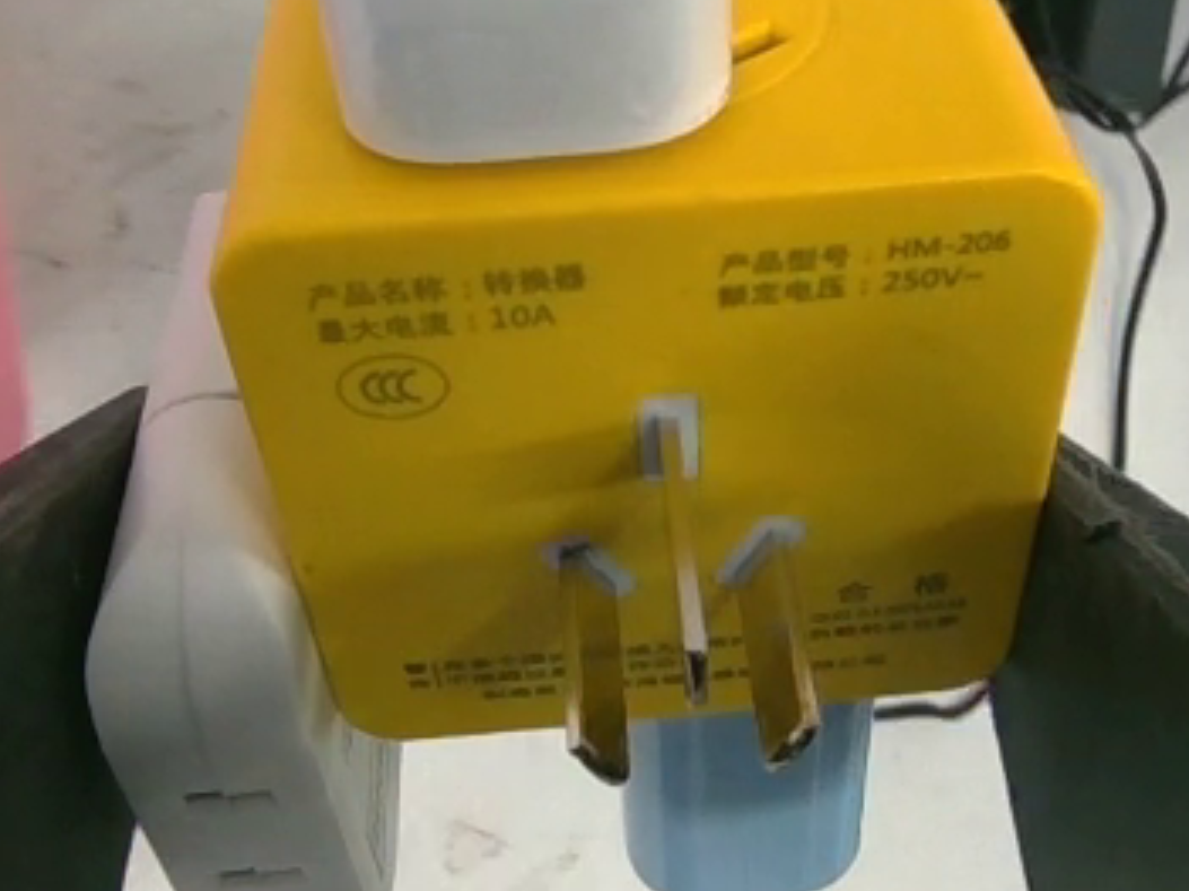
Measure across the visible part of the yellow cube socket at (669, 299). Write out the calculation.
True span ≈ 5.7 cm
Opposite edges: (250, 408), (1093, 191)
Span in pixels = √((1093 - 250)² + (408 - 191)²) = 870 px
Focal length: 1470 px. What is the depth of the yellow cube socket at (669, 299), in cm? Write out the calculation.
Distance = focal length · true span / span in pixels = 1470 · 5.7 / 870 = 9.6 cm
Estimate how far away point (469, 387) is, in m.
0.098
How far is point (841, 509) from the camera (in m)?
0.109
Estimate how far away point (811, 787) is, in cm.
14.6
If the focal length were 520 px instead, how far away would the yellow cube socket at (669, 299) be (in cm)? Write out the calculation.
Distance = focal length · true span / span in pixels = 520 · 5.7 / 870 = 3.4 cm
